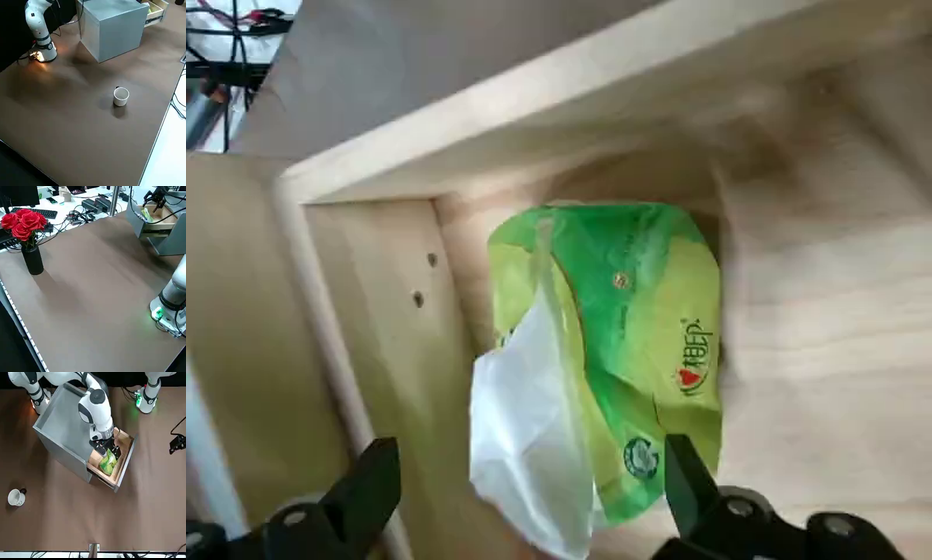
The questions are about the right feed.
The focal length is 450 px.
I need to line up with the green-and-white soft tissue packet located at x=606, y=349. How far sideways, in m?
right 0.025
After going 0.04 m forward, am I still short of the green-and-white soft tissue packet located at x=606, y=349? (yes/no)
No.
